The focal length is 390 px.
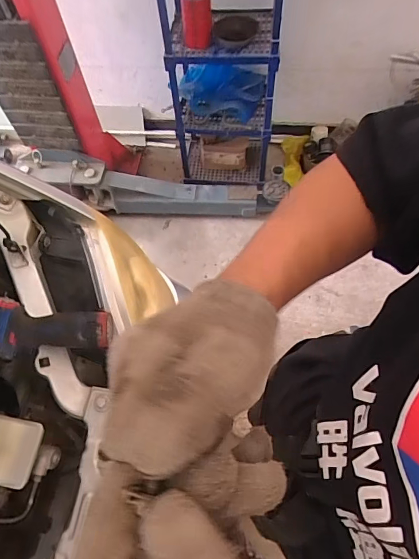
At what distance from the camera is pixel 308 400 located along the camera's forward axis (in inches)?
16.24

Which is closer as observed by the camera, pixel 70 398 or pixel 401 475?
pixel 401 475

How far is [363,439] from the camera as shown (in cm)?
28.4

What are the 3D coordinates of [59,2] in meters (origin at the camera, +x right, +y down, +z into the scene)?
(-0.597, -1.106, 1.547)

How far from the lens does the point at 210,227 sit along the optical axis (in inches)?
74.19

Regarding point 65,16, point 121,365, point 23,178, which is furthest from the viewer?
point 65,16

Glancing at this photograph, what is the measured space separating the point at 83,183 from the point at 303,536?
164.3 centimetres

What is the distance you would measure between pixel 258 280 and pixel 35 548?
110.5cm

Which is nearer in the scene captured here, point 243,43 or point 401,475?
point 401,475

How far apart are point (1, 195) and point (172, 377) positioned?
615 mm

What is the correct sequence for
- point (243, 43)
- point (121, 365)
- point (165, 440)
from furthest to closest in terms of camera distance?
point (243, 43) > point (121, 365) > point (165, 440)

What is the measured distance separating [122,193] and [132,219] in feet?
0.476

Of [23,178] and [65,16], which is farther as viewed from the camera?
[65,16]

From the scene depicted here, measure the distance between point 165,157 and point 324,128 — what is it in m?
0.828

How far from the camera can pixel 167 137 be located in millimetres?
2181

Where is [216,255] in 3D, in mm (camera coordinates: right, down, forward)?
(28, -102, 1707)

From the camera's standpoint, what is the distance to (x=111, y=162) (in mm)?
2013

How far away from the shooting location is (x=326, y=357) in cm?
45.4

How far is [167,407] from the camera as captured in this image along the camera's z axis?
0.163 m

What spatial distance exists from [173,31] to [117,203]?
2.420ft

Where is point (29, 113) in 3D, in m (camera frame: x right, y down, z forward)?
(-0.702, -0.646, 1.511)

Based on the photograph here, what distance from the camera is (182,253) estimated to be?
5.762 ft

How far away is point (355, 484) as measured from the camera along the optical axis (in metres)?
0.282
